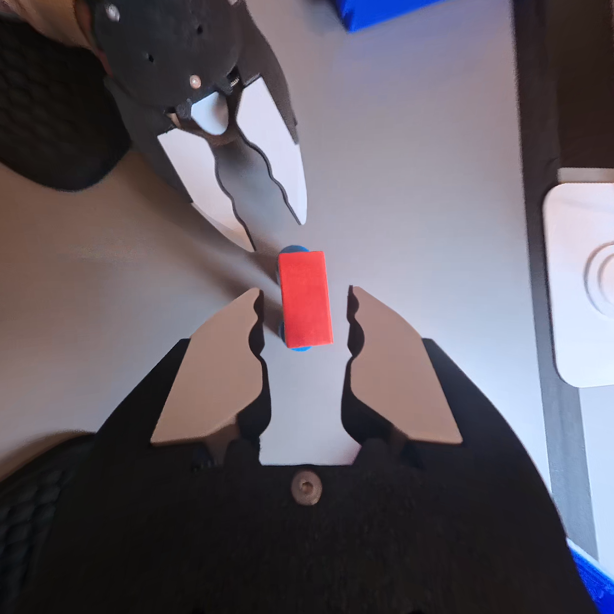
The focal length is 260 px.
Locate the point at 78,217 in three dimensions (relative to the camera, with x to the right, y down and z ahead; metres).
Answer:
(-0.207, -0.081, 0.233)

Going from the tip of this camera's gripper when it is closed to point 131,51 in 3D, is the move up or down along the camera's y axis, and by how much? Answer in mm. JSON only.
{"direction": "up", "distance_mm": 127}

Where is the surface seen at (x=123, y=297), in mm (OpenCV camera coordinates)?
(-168, -9, 235)

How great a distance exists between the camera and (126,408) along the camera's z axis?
0.225 feet

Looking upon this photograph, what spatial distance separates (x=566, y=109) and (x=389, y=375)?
1.400ft

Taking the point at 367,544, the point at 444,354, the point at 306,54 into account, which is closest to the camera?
the point at 367,544

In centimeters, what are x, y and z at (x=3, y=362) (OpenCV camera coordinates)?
(-26.1, 4.8, 22.2)

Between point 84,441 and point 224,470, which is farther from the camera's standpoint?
point 84,441

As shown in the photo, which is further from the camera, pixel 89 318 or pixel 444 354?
pixel 89 318

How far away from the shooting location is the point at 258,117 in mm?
164

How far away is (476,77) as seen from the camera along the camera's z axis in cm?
28.3

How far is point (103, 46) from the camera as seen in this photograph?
13.4cm

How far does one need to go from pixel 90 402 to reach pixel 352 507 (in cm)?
27.5

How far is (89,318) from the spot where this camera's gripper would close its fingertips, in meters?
0.215

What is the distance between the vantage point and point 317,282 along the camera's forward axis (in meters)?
0.165

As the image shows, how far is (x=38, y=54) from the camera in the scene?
0.706 feet

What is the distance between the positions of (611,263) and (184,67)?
1.421 ft

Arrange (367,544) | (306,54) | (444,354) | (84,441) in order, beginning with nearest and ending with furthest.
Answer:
(367,544) < (444,354) < (84,441) < (306,54)

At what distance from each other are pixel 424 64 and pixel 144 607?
41.4 cm

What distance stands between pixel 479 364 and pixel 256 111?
30.5 cm

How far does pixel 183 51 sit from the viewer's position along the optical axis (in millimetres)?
141

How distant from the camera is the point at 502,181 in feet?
0.930

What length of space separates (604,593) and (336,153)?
0.540 metres

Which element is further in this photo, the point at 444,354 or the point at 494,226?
the point at 494,226

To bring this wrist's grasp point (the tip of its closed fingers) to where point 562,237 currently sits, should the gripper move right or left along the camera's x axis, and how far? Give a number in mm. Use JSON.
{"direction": "right", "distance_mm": 283}

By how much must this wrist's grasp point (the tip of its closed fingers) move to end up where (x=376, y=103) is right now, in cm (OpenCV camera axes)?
(7.3, -20.5, 12.5)

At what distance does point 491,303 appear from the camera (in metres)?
0.278
